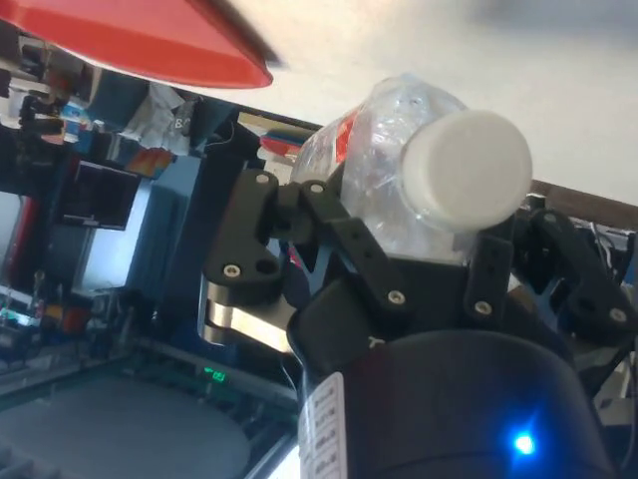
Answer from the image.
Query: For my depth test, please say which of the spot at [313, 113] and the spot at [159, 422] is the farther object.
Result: the spot at [159, 422]
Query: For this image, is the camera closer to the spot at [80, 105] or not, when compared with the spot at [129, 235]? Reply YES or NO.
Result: YES
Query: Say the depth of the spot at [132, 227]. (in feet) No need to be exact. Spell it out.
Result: sixteen feet
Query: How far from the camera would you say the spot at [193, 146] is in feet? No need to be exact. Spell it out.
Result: seven feet
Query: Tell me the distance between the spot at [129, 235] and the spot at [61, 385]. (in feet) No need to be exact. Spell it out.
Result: five feet
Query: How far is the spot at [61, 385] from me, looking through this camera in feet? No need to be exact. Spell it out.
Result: thirteen feet
